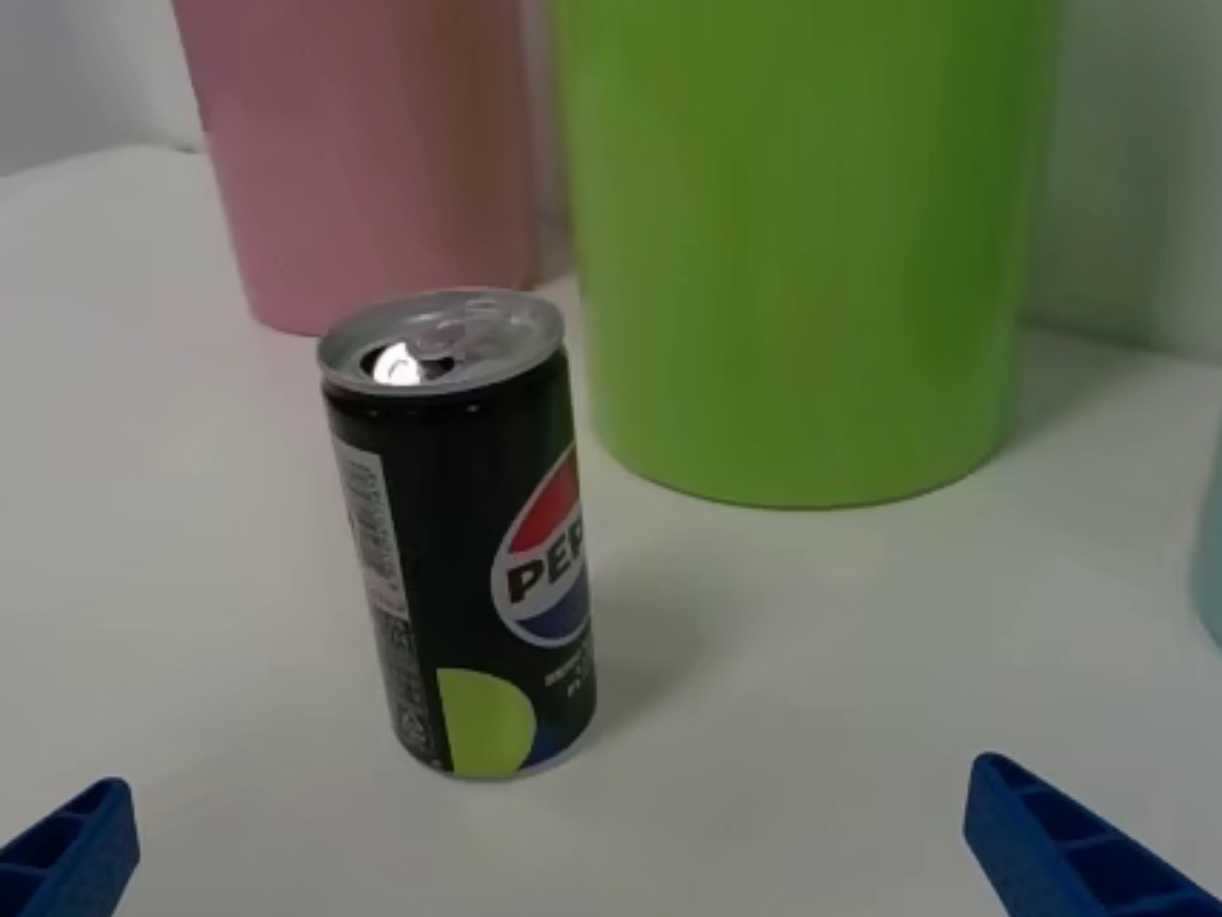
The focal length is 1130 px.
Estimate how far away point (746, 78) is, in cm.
29.3
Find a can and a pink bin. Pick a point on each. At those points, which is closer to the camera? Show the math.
Can: at (458, 469), depth ≈ 22.2 cm
Pink bin: at (344, 1), depth ≈ 44.5 cm
Comparison: 22.2 < 44.5
Closer to the camera: can
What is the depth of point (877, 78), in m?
0.288
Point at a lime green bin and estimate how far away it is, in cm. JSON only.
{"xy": [806, 1], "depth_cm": 27.9}
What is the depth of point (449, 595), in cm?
23.6
